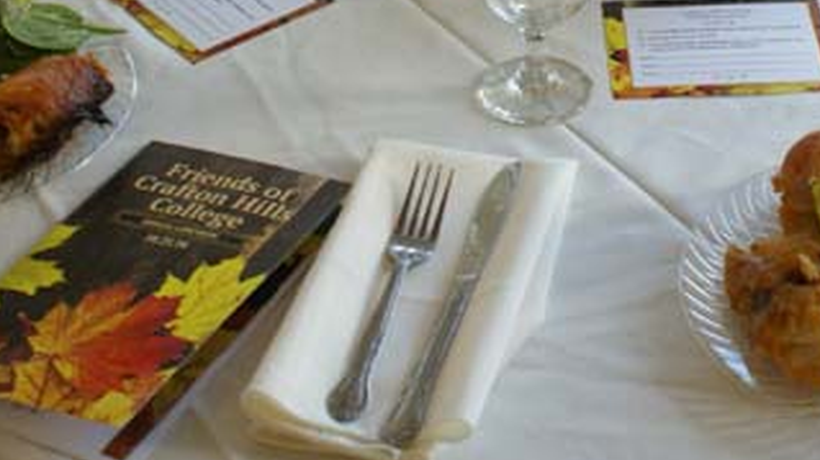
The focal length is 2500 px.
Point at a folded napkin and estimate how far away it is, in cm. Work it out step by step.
Position in the image: (415, 307)
Edges: (276, 443), (553, 160)
Apparent size = √((553 - 276)² + (443 - 160)²) = 396 px
Real size ≈ 18.8 cm
Depth = focal length × real size / apparent size = 2500 × 18.8 / 396 = 118.7 cm
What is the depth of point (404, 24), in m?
1.419
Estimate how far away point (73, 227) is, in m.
1.247
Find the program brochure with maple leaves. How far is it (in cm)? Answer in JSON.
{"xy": [127, 299], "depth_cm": 119.5}
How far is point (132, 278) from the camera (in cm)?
120.8
